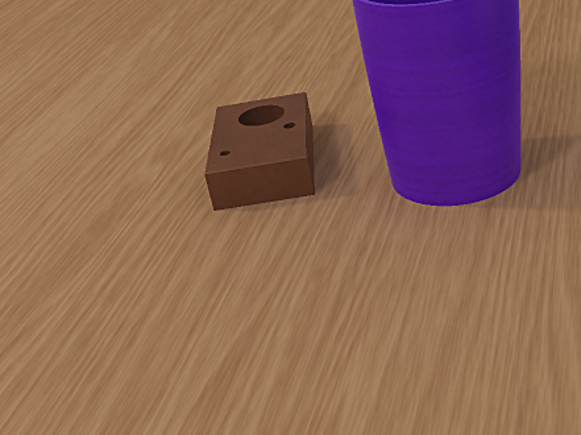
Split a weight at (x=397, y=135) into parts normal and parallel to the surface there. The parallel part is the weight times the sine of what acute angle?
86 deg
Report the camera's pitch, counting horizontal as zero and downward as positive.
30 deg
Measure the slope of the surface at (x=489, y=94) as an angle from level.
87 deg
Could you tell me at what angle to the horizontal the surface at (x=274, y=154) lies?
1 deg
